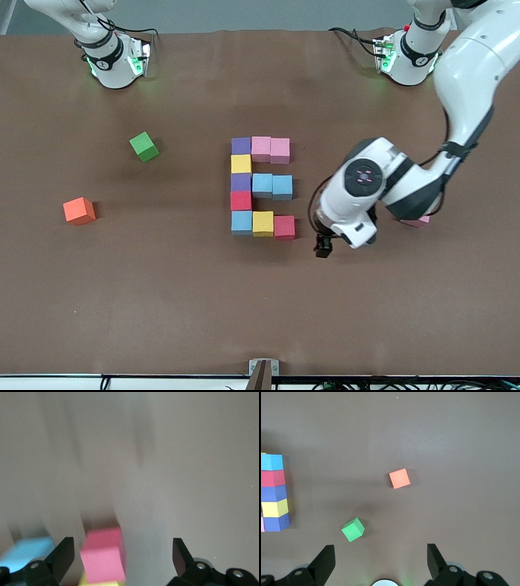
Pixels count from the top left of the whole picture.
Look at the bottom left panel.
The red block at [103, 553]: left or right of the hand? Left
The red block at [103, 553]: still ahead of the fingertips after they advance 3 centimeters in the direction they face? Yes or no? Yes
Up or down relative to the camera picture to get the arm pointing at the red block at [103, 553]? Down
